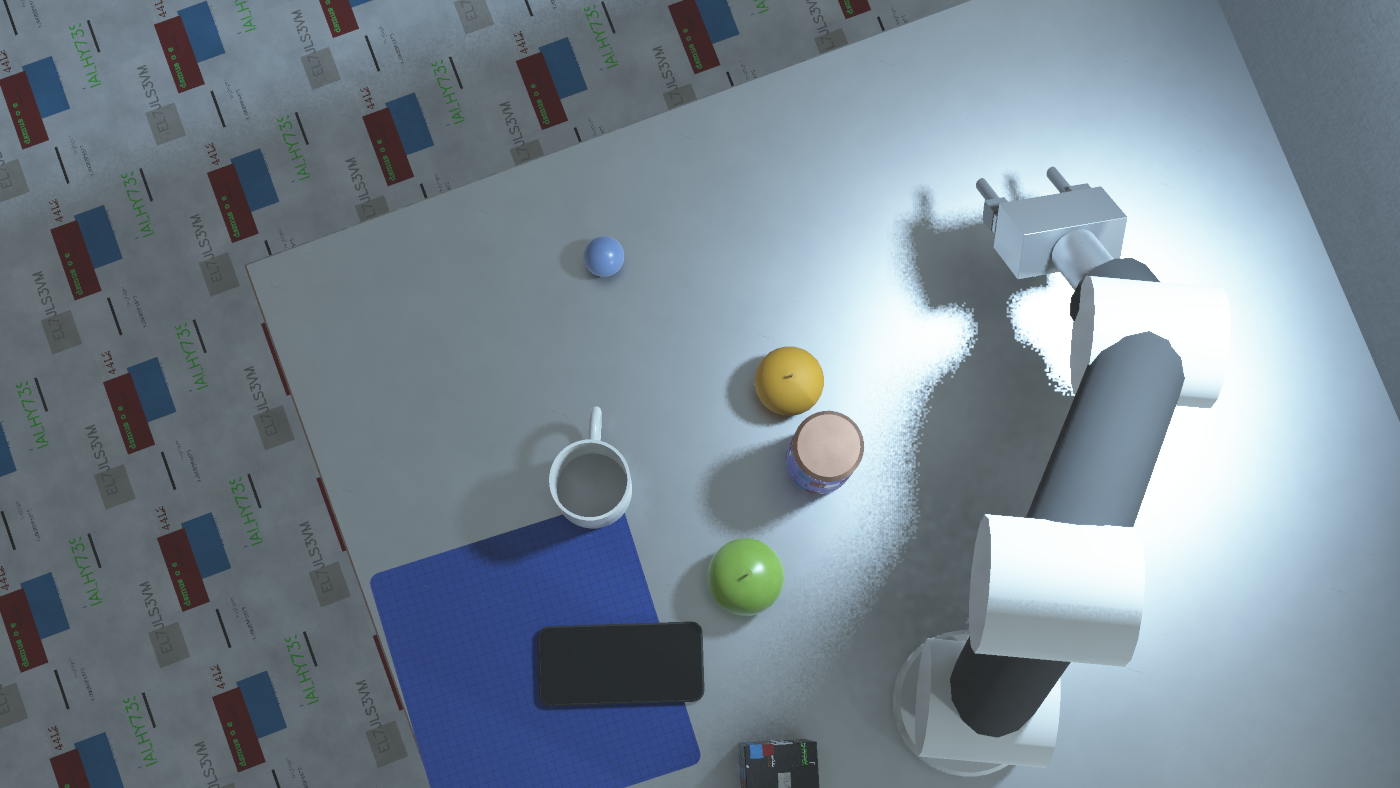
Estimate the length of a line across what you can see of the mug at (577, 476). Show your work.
Physical size ~ 7.8 cm
Edge pixels: (550, 490), (622, 455)
Apparent size = sqrt((622 - 550)**2 + (490 - 455)**2) = 80 px
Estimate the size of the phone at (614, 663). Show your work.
Physical size ~ 15.7 cm
Edge pixels: (539, 666), (703, 661)
Apparent size = sqrt((703 - 539)**2 + (666 - 661)**2) = 164 px
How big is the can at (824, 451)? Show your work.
Physical size ~ 6.5 cm
Edge pixels: (793, 436), (856, 468)
Apparent size = sqrt((856 - 793)**2 + (468 - 436)**2) = 71 px
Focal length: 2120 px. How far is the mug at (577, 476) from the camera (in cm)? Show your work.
Distance from the camera = focal length * physical size / apparent size = 2120 * 7.8 / 80 = 206.7 cm
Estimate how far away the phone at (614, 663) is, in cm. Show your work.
Distance from the camera = focal length * physical size / apparent size = 2120 * 15.7 / 164 = 203.0 cm
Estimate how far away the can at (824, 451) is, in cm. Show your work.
Distance from the camera = focal length * physical size / apparent size = 2120 * 6.5 / 71 = 194.1 cm
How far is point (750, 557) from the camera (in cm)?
199.0
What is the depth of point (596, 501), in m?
2.06
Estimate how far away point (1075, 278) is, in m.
1.88
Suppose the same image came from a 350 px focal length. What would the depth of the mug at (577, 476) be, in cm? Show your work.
Distance from the camera = focal length * physical size / apparent size = 350 * 7.8 / 80 = 34.1 cm
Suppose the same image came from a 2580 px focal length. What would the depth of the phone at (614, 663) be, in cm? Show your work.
Distance from the camera = focal length * physical size / apparent size = 2580 * 15.7 / 164 = 247.0 cm
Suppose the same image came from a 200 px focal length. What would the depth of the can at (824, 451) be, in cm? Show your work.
Distance from the camera = focal length * physical size / apparent size = 200 * 6.5 / 71 = 18.3 cm
